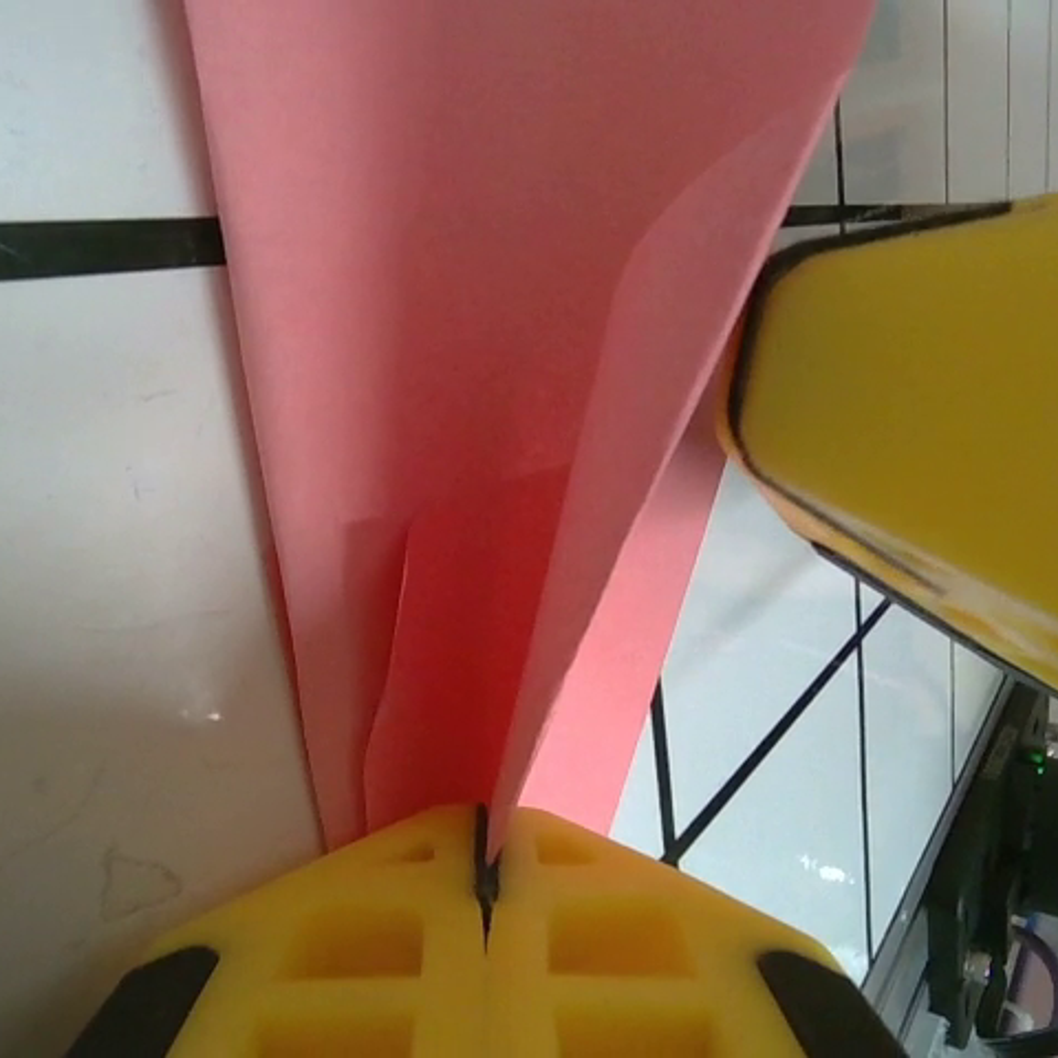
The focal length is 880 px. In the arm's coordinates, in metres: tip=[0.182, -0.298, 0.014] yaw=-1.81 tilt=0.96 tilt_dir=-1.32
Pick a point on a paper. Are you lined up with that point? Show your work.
Paper: at (501, 210)
Where the gripper would land if it went straight down: (433, 833)
Error right in the image ~ 0.001 m
Error up in the image ~ 0.068 m
Image right, in the arm's axes = (cos(yaw), sin(yaw)) = (cos(-1.81), sin(-1.81)) = (-0.237, -0.972)
Image up, in the arm's axes = (-sin(yaw), cos(yaw)) = (0.972, -0.237)
Move = error right * image right + error up * image up = 0.001 * (-0.237, -0.972) + 0.068 * (0.972, -0.237) = (0.066, -0.017) m
Goal = tip + move = (0.182, -0.298) + (0.066, -0.017) = (0.248, -0.315) m
Distance to move = sqrt(0.066**2 + (-0.017)**2) = 0.068 m
Lined up (within 0.02 m)? 0.068 >= 0.02, so no
